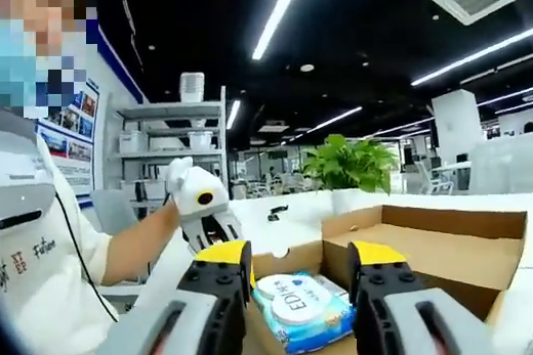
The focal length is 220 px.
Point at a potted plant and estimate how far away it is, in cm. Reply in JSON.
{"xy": [352, 165], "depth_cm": 73.5}
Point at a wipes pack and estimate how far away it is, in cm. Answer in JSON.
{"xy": [300, 308], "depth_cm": 18.4}
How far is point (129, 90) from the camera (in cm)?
252.9
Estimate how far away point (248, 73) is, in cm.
342.0
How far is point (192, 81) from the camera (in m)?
2.398
